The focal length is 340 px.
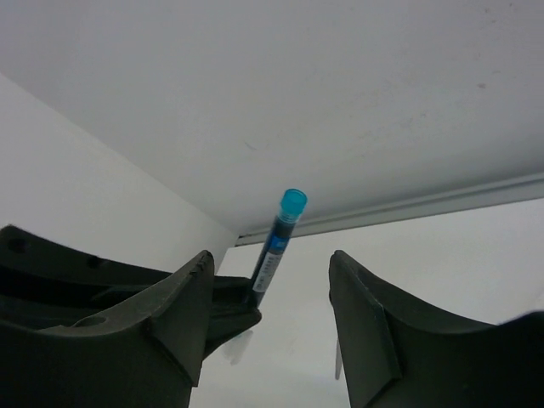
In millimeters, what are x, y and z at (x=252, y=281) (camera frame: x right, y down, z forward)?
(-11, 36, 162)

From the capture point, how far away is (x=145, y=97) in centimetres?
64.7

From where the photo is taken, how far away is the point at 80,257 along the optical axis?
16.1cm

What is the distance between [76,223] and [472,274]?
31.43 inches

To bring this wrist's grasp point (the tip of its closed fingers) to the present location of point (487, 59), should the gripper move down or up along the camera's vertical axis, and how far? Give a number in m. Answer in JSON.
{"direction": "up", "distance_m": 0.188}

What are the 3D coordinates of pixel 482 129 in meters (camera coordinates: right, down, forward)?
(0.274, -0.102, 0.440)

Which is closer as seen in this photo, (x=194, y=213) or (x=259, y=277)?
(x=259, y=277)

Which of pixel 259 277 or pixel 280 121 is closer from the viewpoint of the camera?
pixel 259 277

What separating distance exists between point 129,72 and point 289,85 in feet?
1.031

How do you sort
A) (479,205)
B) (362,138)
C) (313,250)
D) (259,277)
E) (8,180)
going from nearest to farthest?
(259,277) → (479,205) → (362,138) → (313,250) → (8,180)

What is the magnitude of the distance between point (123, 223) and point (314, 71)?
624 millimetres

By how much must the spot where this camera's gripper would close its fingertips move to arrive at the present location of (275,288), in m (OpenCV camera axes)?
(0.001, 0.142, 0.524)

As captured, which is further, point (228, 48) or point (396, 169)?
point (396, 169)

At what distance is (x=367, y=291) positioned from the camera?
0.095 metres

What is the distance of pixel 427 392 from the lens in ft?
0.197

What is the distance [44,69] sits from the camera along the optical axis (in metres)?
0.697

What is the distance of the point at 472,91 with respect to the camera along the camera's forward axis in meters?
0.405

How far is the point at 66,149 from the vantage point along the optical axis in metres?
0.786

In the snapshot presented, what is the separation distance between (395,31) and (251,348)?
0.559m

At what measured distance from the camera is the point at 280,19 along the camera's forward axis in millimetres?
422

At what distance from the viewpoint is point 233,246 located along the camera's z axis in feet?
3.400

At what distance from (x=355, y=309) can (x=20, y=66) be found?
0.917 meters

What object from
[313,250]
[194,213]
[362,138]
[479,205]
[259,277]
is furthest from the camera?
[194,213]

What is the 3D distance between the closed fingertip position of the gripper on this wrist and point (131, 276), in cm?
7.1

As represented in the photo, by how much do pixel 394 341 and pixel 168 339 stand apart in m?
0.055

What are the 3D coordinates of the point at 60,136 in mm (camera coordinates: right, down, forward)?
(-510, -165, 782)

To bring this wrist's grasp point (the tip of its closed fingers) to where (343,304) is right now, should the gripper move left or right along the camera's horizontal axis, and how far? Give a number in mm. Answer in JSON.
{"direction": "right", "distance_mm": 26}
